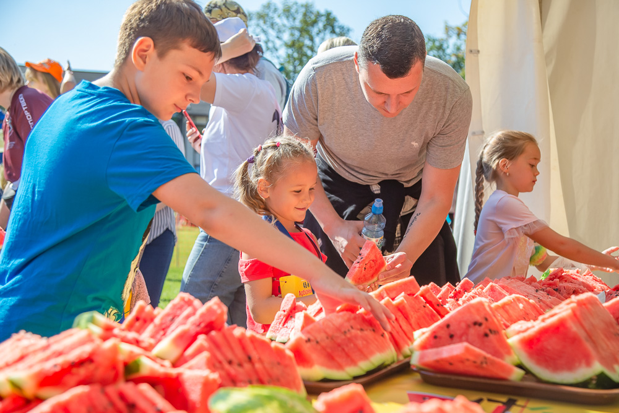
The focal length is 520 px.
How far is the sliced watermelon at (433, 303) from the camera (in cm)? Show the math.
Endpoints: (420, 288), (447, 314)
True span ~ 15.6 cm
Span in the image = sqrt((447 - 420)**2 + (314 - 288)**2) = 37 px
Distance from the camera = focal length * true span / span in the image = 520 * 15.6 / 37 = 219.2 cm
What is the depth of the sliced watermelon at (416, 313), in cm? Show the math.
Endpoints: (402, 293), (428, 326)
True span ~ 17.2 cm
Span in the image = sqrt((428 - 402)**2 + (326 - 293)**2) = 42 px
Distance from the camera = focal length * true span / span in the image = 520 * 17.2 / 42 = 213.0 cm
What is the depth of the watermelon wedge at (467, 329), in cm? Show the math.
Endpoints: (413, 345), (517, 359)
True span ~ 34.6 cm
Span in the image = sqrt((517 - 413)**2 + (359 - 345)**2) = 105 px
Distance from the camera = focal length * true span / span in the image = 520 * 34.6 / 105 = 171.4 cm
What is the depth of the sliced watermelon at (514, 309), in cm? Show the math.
Endpoints: (496, 316), (537, 303)
True span ~ 17.0 cm
Span in the image = sqrt((537 - 496)**2 + (316 - 303)**2) = 43 px
Distance from the camera = focal length * true span / span in the image = 520 * 17.0 / 43 = 205.6 cm
